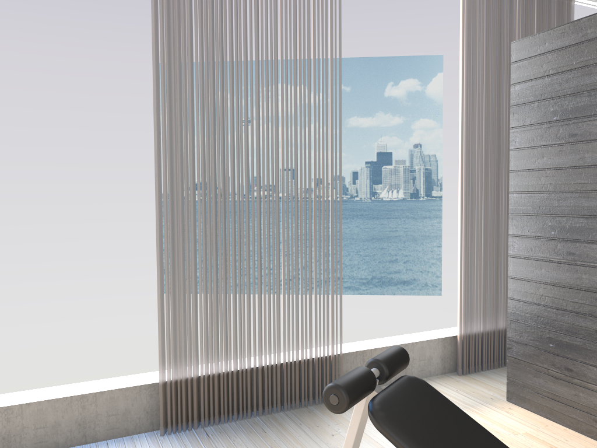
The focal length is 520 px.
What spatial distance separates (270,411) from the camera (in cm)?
297

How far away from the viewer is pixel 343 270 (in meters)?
32.5

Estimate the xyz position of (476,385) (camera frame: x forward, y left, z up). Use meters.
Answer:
(3.40, -1.17, -1.06)

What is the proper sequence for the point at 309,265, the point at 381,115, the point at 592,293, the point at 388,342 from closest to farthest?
the point at 592,293 < the point at 309,265 < the point at 388,342 < the point at 381,115

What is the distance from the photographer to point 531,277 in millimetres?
2945

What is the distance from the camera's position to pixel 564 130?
2736 mm

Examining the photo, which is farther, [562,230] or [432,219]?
[432,219]

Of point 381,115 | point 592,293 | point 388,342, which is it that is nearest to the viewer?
point 592,293

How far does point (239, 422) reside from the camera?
2873 millimetres

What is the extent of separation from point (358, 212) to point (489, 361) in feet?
94.0

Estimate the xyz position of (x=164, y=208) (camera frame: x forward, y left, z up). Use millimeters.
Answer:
(2664, 693, 80)

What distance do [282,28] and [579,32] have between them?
1.55 m

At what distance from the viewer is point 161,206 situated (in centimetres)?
269

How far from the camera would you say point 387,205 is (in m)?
32.0

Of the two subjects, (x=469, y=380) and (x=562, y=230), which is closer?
(x=562, y=230)

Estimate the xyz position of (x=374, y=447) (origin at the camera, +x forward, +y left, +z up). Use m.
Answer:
(2.57, -0.38, -1.11)

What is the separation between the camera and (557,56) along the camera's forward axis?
2760 millimetres

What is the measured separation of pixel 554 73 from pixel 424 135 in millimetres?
29896

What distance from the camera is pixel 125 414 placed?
2700mm

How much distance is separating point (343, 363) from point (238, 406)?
2.34 ft

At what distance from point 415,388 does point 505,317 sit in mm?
2489

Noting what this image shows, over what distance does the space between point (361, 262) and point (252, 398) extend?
2966cm
